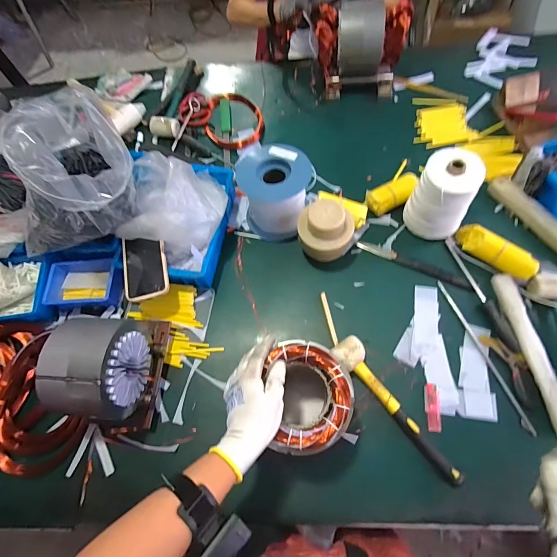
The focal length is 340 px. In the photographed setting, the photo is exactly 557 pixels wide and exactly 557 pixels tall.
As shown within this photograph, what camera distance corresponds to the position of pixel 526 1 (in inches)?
78.39

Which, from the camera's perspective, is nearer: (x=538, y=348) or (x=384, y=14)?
(x=538, y=348)

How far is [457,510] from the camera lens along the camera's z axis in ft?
1.820

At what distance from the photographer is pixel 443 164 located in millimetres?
633

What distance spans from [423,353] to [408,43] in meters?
1.200

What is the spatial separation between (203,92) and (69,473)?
993 mm

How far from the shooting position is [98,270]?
31.97 inches

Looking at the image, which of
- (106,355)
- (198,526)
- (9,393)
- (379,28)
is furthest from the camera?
(379,28)

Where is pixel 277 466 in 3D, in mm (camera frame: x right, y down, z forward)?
(-1, 325, 595)

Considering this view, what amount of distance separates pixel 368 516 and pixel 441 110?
3.123 feet

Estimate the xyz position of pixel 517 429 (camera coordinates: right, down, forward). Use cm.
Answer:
(41.3, 26.2, 59.5)

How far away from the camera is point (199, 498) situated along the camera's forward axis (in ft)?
1.176

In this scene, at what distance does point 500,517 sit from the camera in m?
0.549

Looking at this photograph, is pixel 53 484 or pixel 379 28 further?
pixel 379 28

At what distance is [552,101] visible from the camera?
2.898 feet

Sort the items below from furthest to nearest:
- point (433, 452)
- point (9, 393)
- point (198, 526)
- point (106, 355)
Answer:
point (9, 393) → point (433, 452) → point (106, 355) → point (198, 526)

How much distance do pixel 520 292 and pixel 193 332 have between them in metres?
0.660

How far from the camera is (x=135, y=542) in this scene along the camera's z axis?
31.9cm

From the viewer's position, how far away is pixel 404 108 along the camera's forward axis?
93.5cm

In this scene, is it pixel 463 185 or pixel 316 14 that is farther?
pixel 316 14

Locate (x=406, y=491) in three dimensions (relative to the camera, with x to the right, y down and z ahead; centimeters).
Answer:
(21.4, 35.6, 57.5)

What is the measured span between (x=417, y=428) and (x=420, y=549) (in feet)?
2.940

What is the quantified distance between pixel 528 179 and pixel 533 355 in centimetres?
38.4
